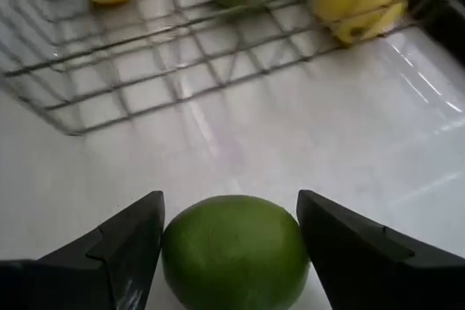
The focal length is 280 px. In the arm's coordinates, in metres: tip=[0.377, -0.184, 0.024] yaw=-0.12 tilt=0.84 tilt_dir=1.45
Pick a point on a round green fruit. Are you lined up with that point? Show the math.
Round green fruit: at (237, 253)
Where the gripper would land if lowered straight down: (229, 203)
Error right in the image ≈ 0.000 m
Error up in the image ≈ -0.021 m
Image right, in the arm's axes = (cos(yaw), sin(yaw)) = (cos(-0.12), sin(-0.12)) = (0.993, -0.120)
Image up, in the arm's axes = (-sin(yaw), cos(yaw)) = (0.120, 0.993)
Move = error right × image right + error up × image up = 0.000 × (0.993, -0.120) + (-0.021) × (0.120, 0.993) = (-0.003, -0.021) m
Target = tip + move = (0.377, -0.184) + (-0.003, -0.021) = (0.374, -0.205) m
Length of the move = √((-0.003)² + (-0.021)²) = 0.021 m
Lined up (within 0.02 m)? 0.021 ≥ 0.02, so no
